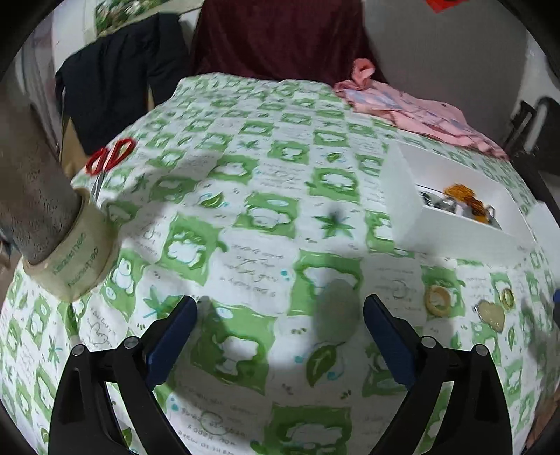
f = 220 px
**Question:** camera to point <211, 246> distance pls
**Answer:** 13.6 cm

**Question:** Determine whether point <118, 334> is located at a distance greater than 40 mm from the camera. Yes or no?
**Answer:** yes

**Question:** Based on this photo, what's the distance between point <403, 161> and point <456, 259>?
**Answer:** 9.8 cm

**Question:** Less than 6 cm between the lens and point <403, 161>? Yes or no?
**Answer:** no

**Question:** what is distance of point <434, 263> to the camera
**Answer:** 14.0 cm

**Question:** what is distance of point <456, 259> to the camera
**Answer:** 14.3 cm

